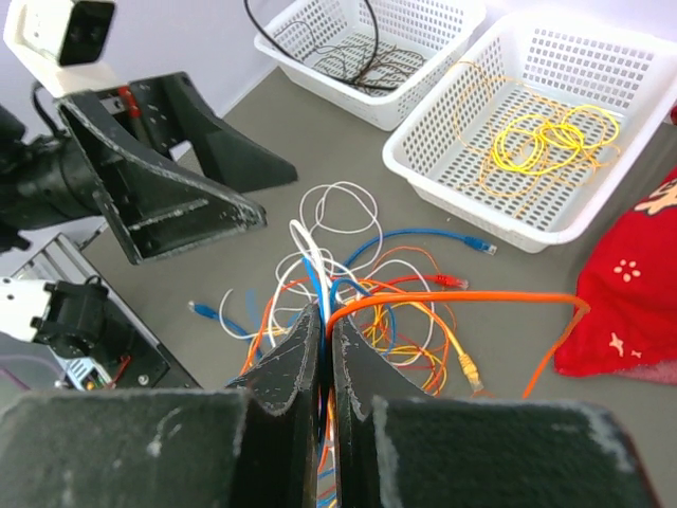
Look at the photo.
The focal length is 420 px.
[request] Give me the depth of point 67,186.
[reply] 10.8 in
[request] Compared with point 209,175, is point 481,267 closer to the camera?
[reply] no
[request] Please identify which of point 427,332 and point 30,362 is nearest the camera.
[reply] point 427,332
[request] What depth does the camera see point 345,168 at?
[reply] 27.2 in
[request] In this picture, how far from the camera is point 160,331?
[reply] 24.6 in
